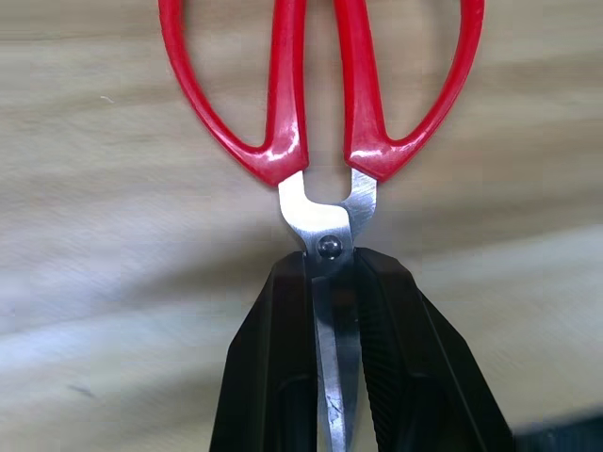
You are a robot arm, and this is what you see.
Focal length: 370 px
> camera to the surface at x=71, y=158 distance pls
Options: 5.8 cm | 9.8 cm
9.8 cm
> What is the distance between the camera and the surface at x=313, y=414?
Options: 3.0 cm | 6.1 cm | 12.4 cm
6.1 cm
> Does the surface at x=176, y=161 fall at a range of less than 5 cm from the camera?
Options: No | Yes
No
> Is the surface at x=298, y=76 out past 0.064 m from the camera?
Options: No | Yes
Yes
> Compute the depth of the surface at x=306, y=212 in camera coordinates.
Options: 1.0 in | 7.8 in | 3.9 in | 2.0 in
3.9 in
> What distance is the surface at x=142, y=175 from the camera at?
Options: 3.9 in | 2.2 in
3.9 in
